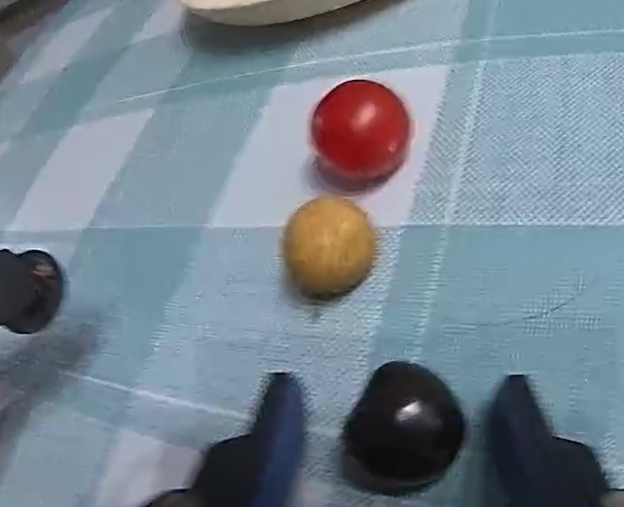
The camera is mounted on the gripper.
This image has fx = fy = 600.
Question: Is it the spot at pixel 113,376 or the spot at pixel 88,10 that's farther from the camera?
Answer: It's the spot at pixel 88,10.

Question: If you measured straight from the spot at pixel 569,88 to the spot at pixel 148,273 with a ruler, what would you get?
Answer: Around 159 mm.

Question: For this image, is the camera closer to the spot at pixel 11,503 or not, when compared with the spot at pixel 241,67? Reply YES or NO.
Answer: YES.

